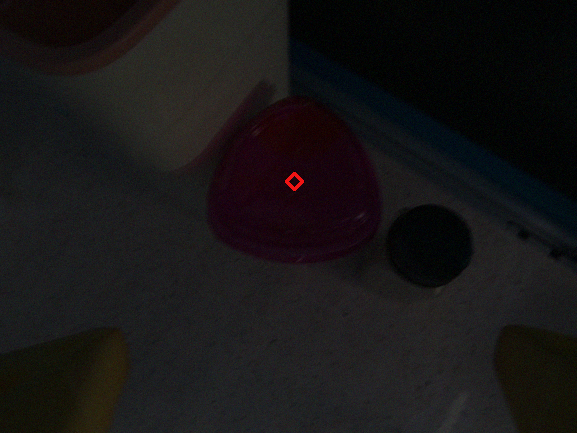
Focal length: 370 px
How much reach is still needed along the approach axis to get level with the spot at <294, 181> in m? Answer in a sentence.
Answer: In the gripper's forward direction, the gap from the tips to the spot at <294, 181> measures 0.113 m.
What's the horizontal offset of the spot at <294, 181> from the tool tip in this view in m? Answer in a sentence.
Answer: The side-to-side move that centers the gripper on the spot at <294, 181> is 0.007 m to the left.
